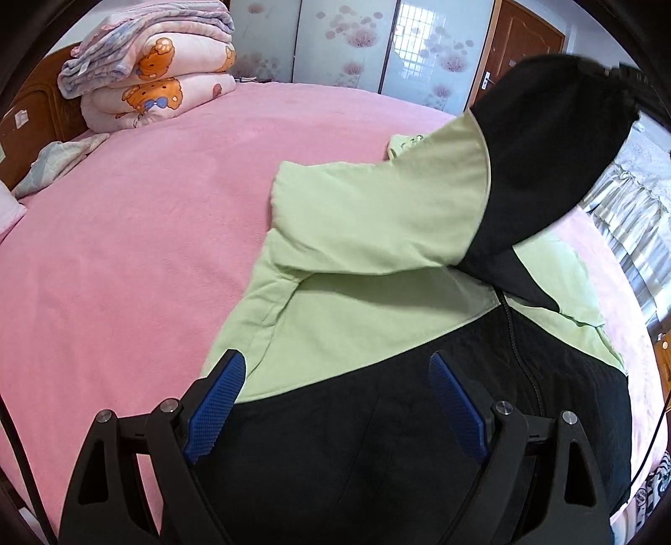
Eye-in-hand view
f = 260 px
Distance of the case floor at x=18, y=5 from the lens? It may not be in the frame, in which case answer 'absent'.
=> absent
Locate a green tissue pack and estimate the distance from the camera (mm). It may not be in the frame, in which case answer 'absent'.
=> absent
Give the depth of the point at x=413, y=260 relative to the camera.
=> roughly 219 mm
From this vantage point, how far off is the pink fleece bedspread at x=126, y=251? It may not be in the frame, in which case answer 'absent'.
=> roughly 230 mm
